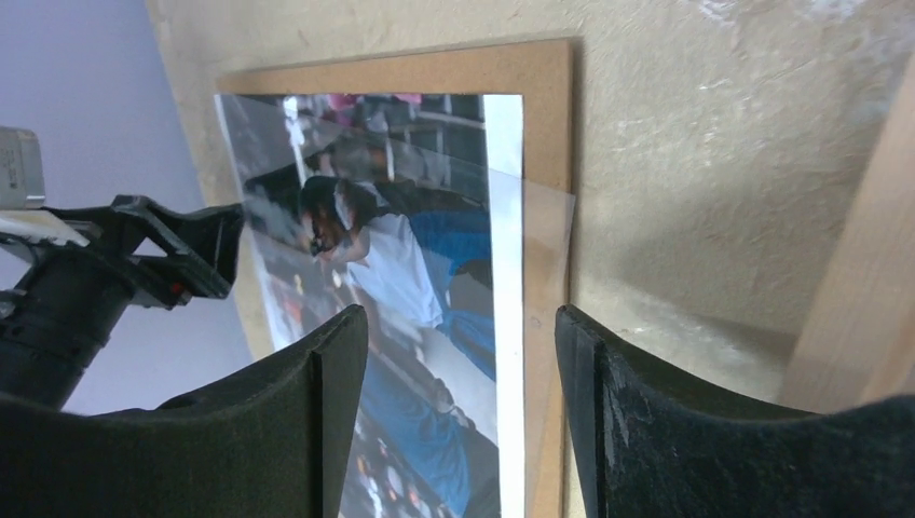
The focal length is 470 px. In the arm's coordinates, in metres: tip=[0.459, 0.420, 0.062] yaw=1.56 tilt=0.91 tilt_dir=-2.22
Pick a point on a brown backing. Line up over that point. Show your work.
Brown backing: at (526, 69)
Where the gripper would land: (537, 279)
Gap right in the image ~ -0.008 m
Gap up in the image ~ 0.072 m
Image right, in the arm's axes = (cos(yaw), sin(yaw)) = (cos(1.56), sin(1.56)) = (0.011, 1.000)
Image up, in the arm's axes = (-sin(yaw), cos(yaw)) = (-1.000, 0.011)
Move = gap right * image right + gap up * image up = -0.008 * (0.011, 1.000) + 0.072 * (-1.000, 0.011) = (-0.072, -0.007) m
Target = tip + move = (0.459, 0.420) + (-0.072, -0.007) = (0.387, 0.413) m
Length of the move = sqrt((-0.072)**2 + (-0.007)**2) = 0.072 m
Lined up before moving (within 0.02 m)? 0.072 >= 0.02, so no
